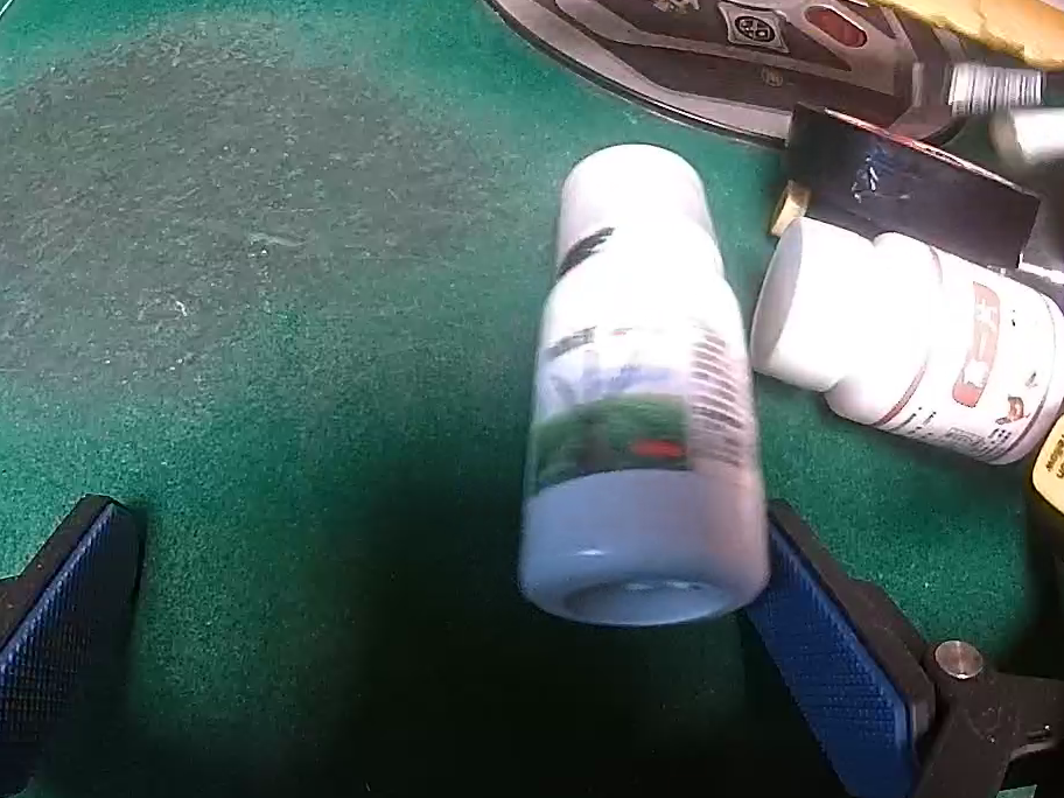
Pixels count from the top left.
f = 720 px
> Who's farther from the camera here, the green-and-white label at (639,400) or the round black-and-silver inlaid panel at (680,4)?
The round black-and-silver inlaid panel
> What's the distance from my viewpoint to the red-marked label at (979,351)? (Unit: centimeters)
Approximately 9.6 centimeters
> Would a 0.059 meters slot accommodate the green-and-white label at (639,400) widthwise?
Yes
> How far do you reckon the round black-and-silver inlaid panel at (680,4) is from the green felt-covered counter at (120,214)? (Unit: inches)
Approximately 6.7 inches
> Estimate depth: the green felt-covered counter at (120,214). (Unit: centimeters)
Approximately 15.1 centimeters
